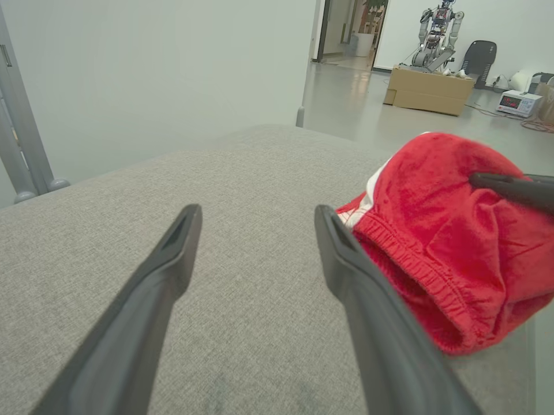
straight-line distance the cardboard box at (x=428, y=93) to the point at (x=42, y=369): 127.0 in
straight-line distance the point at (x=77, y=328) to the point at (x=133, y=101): 23.6 in
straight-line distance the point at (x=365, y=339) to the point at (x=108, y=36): 27.5 in
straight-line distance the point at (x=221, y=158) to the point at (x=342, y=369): 12.6 in
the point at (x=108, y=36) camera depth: 20.7 in
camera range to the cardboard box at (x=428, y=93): 107.1 in
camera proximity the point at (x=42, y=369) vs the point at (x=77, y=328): The point at (x=42, y=369)
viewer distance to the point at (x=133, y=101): 24.6 in
